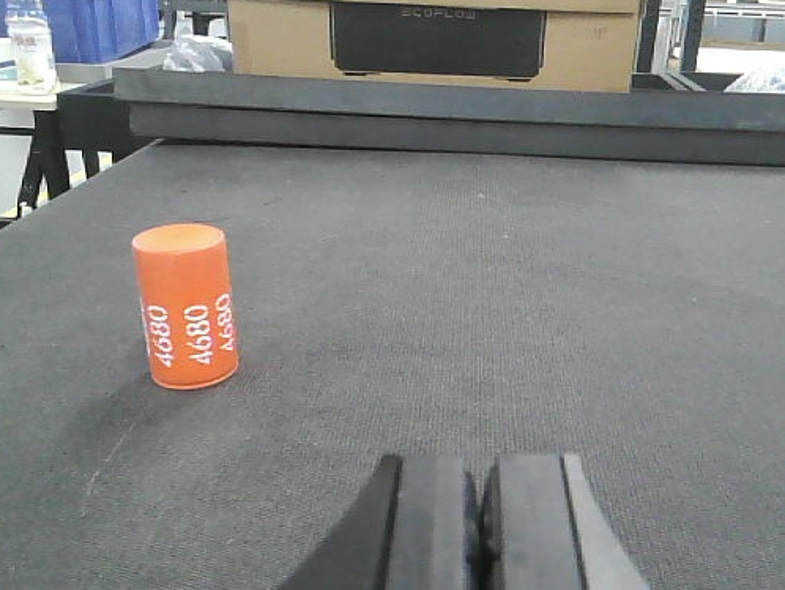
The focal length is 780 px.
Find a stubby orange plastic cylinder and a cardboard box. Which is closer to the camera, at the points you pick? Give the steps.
Stubby orange plastic cylinder: pixel (180, 259), depth ~ 40.2 cm
Cardboard box: pixel (443, 11), depth ~ 89.7 cm
Comparison: 40.2 < 89.7
Closer: stubby orange plastic cylinder
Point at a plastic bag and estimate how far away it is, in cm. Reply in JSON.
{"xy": [765, 81], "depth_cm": 169.0}
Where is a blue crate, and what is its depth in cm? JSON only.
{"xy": [100, 3], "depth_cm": 152.9}
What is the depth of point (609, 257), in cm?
63.3
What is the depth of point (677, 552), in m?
0.32
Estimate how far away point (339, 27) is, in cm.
90.0
